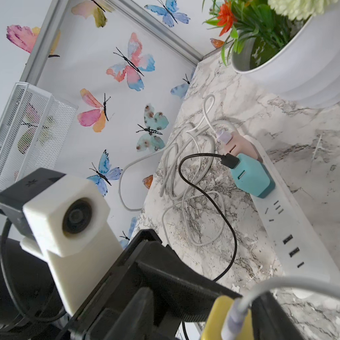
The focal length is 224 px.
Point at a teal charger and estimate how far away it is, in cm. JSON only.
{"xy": [250, 180], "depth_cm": 25.7}
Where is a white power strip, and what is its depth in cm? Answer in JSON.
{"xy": [290, 224], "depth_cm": 24.0}
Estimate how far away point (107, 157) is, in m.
0.717
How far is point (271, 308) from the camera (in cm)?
7.9
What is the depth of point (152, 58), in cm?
72.6
